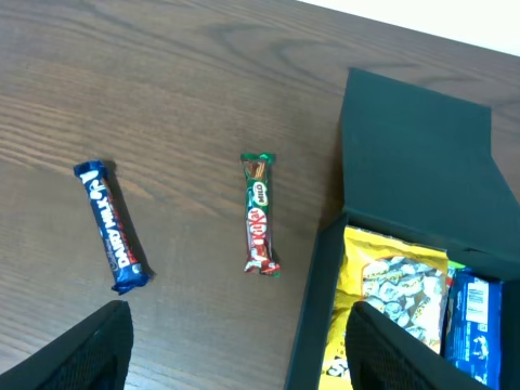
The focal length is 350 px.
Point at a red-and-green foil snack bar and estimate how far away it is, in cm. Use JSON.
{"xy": [257, 163], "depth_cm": 38.6}
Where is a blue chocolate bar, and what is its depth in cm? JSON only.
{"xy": [131, 277], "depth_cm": 33.8}
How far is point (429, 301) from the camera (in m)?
0.301
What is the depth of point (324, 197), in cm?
40.8
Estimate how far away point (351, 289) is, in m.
0.316
